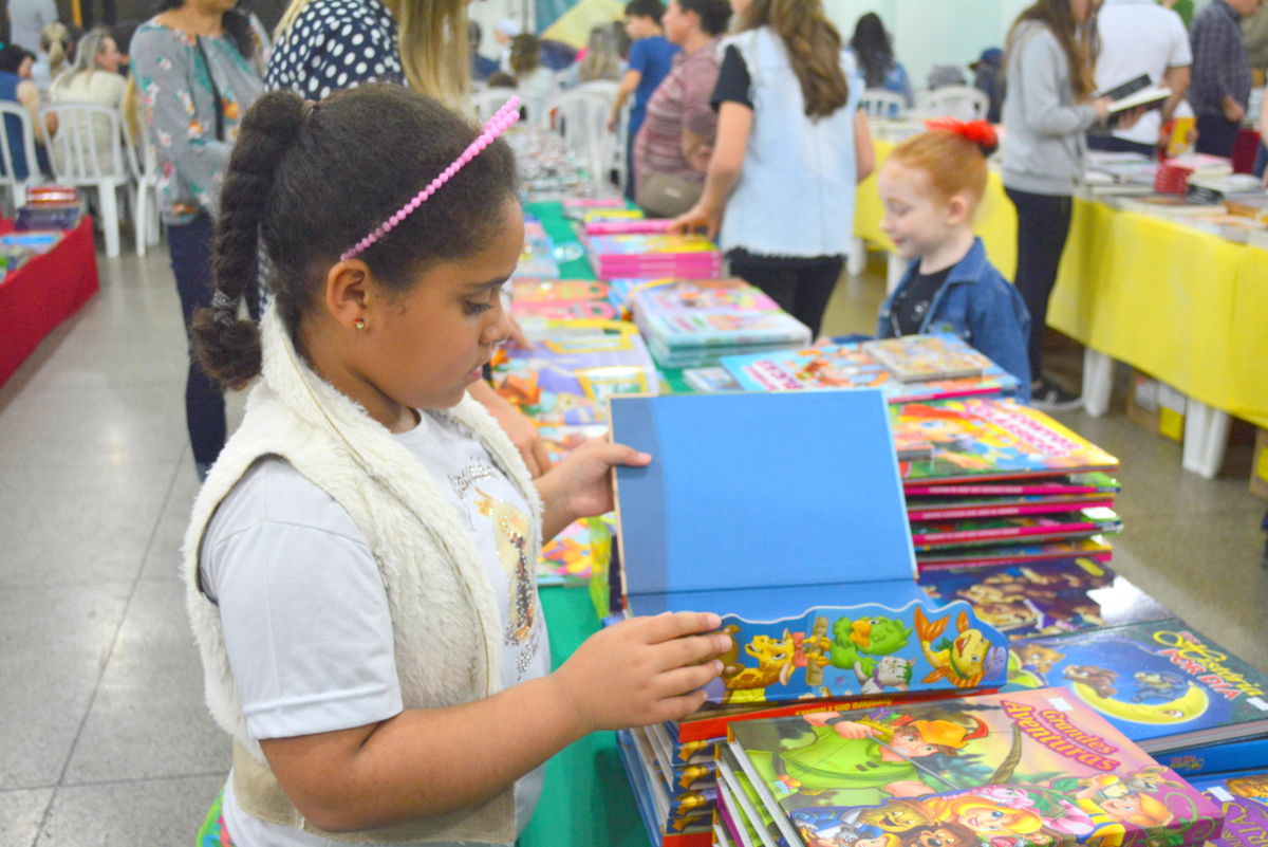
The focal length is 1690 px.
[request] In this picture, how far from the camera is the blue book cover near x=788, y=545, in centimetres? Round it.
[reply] That's 125cm.
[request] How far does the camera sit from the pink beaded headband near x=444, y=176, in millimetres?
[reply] It's about 1026mm away.
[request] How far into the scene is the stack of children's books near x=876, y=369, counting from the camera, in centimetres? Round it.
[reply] 176cm or so.
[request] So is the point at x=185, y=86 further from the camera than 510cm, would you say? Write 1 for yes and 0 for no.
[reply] 0
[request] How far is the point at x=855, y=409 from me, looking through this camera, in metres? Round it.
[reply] 1.34m or so.
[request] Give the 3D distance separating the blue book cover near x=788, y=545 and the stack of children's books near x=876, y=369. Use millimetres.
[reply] I'd say 547mm.
